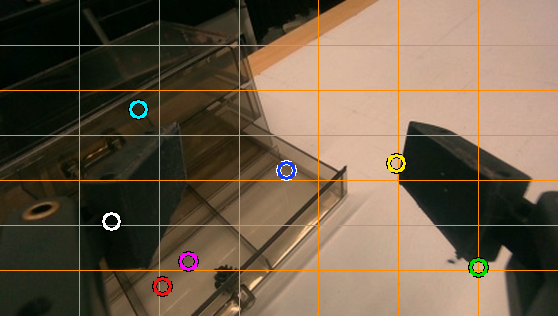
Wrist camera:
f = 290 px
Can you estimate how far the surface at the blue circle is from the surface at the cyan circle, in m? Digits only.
0.16
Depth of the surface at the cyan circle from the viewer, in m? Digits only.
0.24
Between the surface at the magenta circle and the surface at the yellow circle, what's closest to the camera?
surface at the magenta circle
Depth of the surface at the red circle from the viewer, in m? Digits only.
0.25
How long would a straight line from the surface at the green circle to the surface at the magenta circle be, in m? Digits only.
0.24
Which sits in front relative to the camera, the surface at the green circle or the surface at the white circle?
surface at the white circle
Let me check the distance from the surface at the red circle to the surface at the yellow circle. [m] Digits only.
0.26
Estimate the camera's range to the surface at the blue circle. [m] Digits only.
0.33
